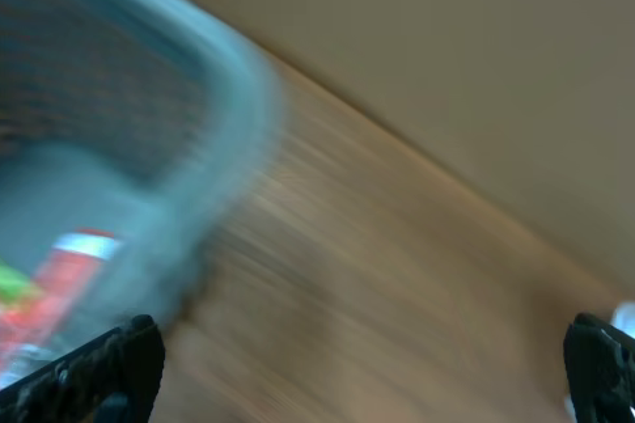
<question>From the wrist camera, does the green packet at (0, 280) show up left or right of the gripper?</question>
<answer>left</answer>
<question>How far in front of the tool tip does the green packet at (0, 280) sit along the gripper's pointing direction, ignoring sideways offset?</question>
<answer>220 mm</answer>
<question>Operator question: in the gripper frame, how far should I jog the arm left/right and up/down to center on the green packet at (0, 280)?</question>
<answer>317 mm left and 160 mm down</answer>
